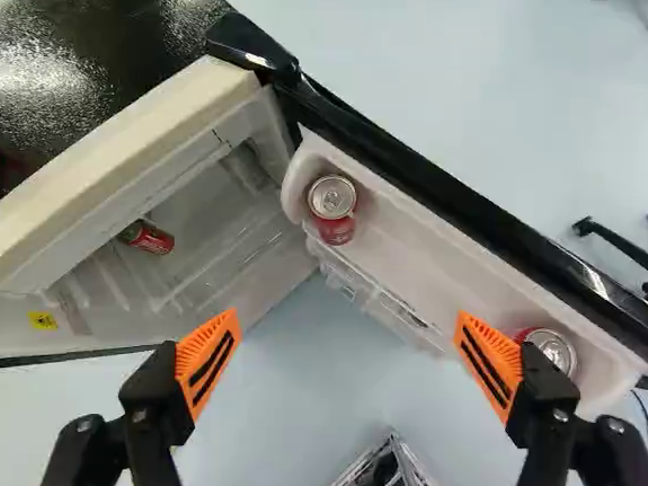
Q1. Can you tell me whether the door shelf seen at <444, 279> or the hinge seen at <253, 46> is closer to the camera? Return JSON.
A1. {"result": "hinge"}

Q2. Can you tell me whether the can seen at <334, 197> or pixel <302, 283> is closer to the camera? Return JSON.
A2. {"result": "can seen at <334, 197>"}

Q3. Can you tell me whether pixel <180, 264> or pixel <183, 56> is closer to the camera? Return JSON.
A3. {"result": "pixel <183, 56>"}

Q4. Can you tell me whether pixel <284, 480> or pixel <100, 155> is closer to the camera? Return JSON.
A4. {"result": "pixel <100, 155>"}

